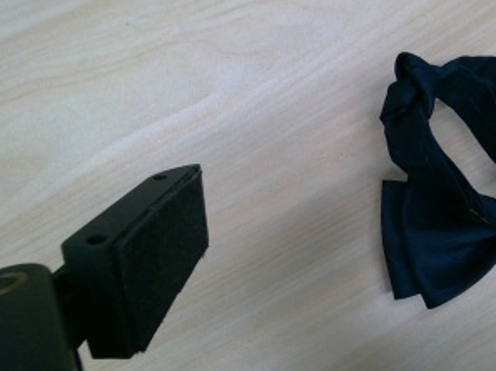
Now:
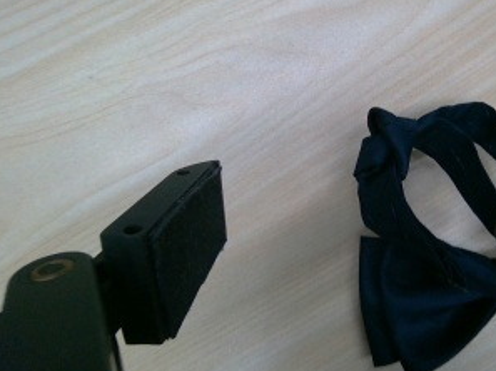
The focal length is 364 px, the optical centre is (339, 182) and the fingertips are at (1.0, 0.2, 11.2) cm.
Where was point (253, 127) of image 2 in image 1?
[282, 77]
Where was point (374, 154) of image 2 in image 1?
[402, 95]
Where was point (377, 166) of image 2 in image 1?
[404, 106]
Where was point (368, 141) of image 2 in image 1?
[395, 85]
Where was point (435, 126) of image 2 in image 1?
[457, 73]
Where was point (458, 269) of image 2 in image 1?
[480, 205]
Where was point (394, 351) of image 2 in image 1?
[416, 285]
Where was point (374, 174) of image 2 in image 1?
[401, 115]
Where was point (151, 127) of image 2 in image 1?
[184, 73]
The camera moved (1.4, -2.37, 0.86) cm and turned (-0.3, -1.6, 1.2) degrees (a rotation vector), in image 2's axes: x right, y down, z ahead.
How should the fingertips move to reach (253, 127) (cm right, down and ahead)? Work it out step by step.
Same point in image 1: (282, 77)
Lens distortion: small
With the camera's turn undone = (282, 77) rotated by (0.3, 1.6, -1.2) degrees = (290, 76)
Disparity in y = 76 - 127 = -51 px
Pixels from centre = 76 - 182 = -106 px
Depth = (focal length · move down - pixels from centre · move ahead) / disparity = (364 · (-2.37) - (-106) · 0.86) / (-51) = (-862.68 - (-91.16)) / (-51) = -771.52 / (-51) = 15.1 cm
Right of the camera = (x - centre x) · depth / focal length = (253 - 339) · 15.1 / 364 = -3.6 cm
Down from the camera = (y - centre y) · depth / focal length = (127 - 182) · 15.1 / 364 = -2.3 cm
From the fingertips = (right, down, depth) - fingertips = (-3.6, -2.3, 15.1) - (1.0, 0.2, 11.2) = (-4.6, -2.5, 3.9) cm
Between the fingers? no
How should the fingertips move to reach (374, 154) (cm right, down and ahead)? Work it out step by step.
Same point in image 1: (402, 95)
Lens distortion: small
With the camera's turn undone = (402, 95) rotated by (0.3, 1.6, -1.2) degrees = (411, 91)
Disparity in y = 91 - 154 = -63 px
Pixels from centre = 91 - 182 = -91 px
Depth = (focal length · move down - pixels from centre · move ahead) / disparity = (364 · (-2.37) - (-91) · 0.86) / (-63) = (-862.68 - (-78.26)) / (-63) = -784.42 / (-63) = 12.5 cm
Right of the camera = (x - centre x) · depth / focal length = (374 - 339) · 12.5 / 364 = 1.2 cm
Down from the camera = (y - centre y) · depth / focal length = (154 - 182) · 12.5 / 364 = -1.0 cm
From the fingertips = (right, down, depth) - fingertips = (1.2, -1.0, 12.5) - (1.0, 0.2, 11.2) = (0.2, -1.2, 1.3) cm
Between the fingers? no
